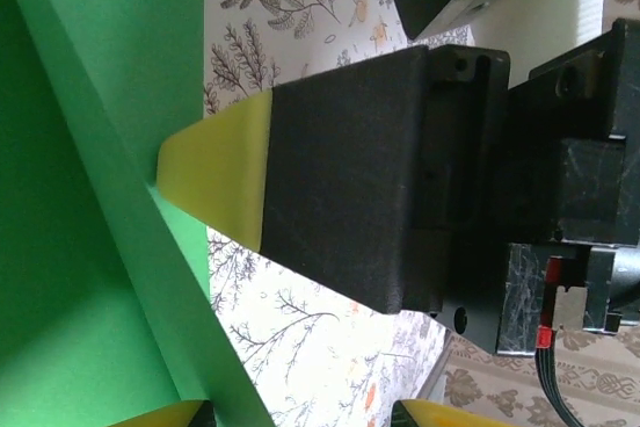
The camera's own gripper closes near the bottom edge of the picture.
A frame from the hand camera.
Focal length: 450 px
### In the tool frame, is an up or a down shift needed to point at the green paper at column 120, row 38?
up

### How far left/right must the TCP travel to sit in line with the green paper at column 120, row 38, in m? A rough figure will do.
0.04 meters to the left

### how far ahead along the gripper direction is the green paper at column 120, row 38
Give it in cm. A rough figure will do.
~5 centimeters

